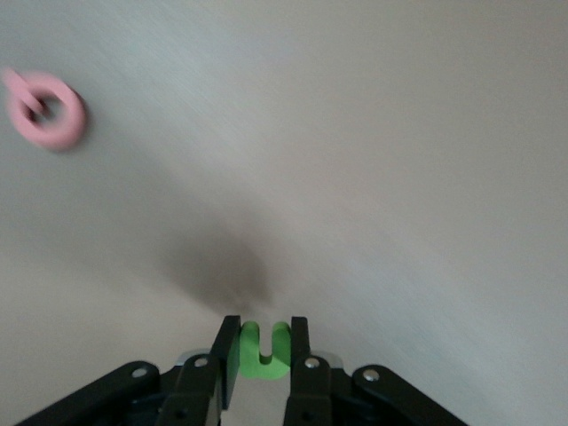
Query: The spot at pixel column 193, row 177 from the spot at pixel column 532, row 55, distance (inches)? Answer in a sentence.
Result: It's about 7.6 inches.
Query: How far is the spot at pixel column 263, row 177 to the spot at pixel column 306, row 373 (inches)? Tell me briefly.
Result: Roughly 4.0 inches.
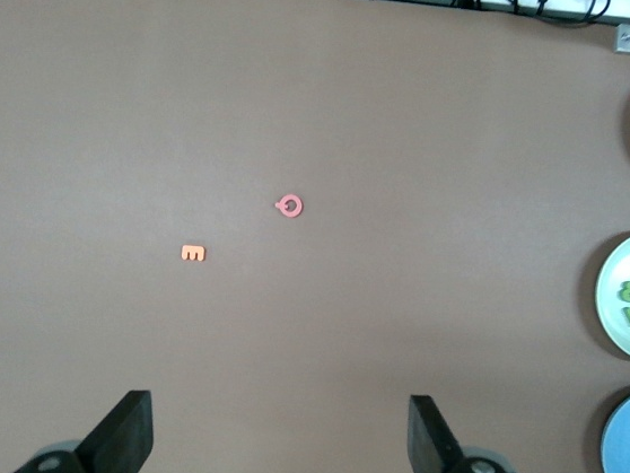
Query: The spot at pixel column 233, row 152 from the spot at pixel column 570, row 196, distance (inches)? Answer in a sentence.
Result: It's about 20.2 inches.
Query: How far is the spot at pixel column 251, row 137 to the spot at pixel column 500, row 26 (inches)? Tell me briefly.
Result: Roughly 16.4 inches.
